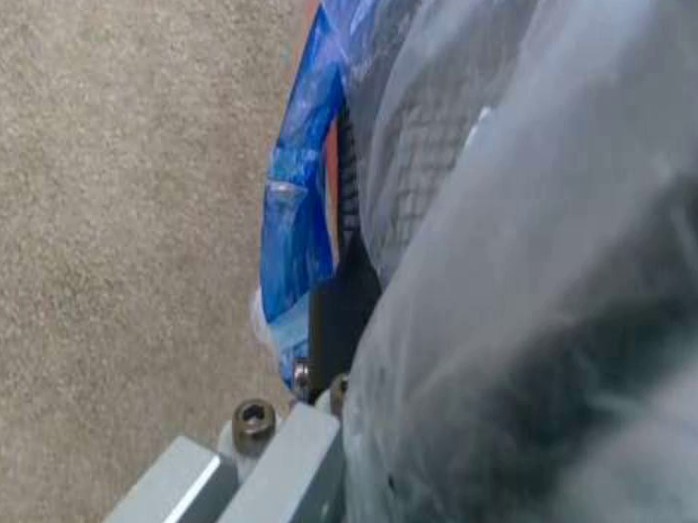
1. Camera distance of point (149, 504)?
Point (149, 504) sits about 69mm away.
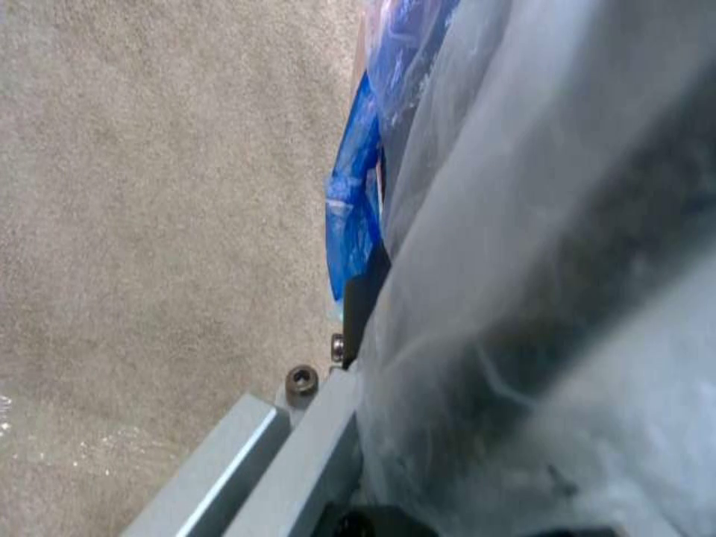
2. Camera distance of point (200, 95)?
Point (200, 95) sits about 391mm away.
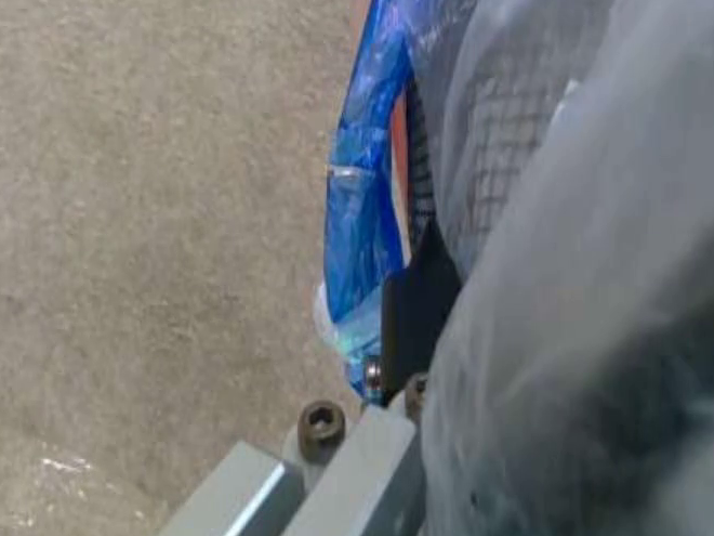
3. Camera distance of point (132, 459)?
Point (132, 459) sits about 357mm away.
